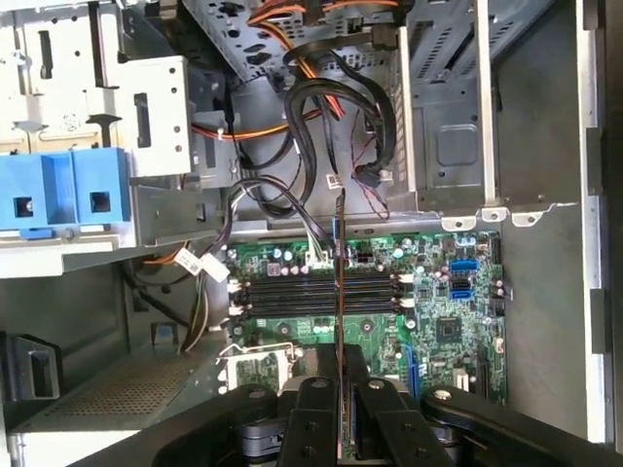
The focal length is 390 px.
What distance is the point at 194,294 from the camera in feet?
1.204

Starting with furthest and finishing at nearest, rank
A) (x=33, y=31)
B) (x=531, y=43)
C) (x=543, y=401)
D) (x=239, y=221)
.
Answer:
(x=239, y=221)
(x=543, y=401)
(x=531, y=43)
(x=33, y=31)

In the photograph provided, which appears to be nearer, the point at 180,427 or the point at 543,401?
the point at 180,427

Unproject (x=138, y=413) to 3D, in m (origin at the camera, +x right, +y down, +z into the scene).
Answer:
(-0.109, 0.111, 0.239)

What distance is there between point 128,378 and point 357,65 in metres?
0.320

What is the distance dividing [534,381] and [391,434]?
26.8 cm

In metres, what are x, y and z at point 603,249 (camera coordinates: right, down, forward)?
(0.139, 0.006, 0.181)

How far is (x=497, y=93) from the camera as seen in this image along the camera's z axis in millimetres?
325

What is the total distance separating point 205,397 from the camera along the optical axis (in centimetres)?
30.8

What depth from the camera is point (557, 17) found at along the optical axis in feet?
0.747

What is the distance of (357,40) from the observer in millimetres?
209

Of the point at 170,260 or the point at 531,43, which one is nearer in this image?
the point at 531,43

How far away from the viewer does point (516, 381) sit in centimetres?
32.7

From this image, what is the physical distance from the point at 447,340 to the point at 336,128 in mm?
213

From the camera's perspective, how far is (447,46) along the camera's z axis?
0.858 ft

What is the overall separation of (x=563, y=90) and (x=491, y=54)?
76mm

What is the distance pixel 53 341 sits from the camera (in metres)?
0.281

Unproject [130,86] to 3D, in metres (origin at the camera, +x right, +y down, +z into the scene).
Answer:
(-0.096, -0.080, 0.202)

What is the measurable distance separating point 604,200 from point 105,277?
0.377 metres

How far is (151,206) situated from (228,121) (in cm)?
10.9

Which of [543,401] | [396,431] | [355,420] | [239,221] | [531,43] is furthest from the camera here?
[239,221]

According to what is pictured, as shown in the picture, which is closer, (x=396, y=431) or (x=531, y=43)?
(x=396, y=431)

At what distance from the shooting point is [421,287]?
1.120 feet
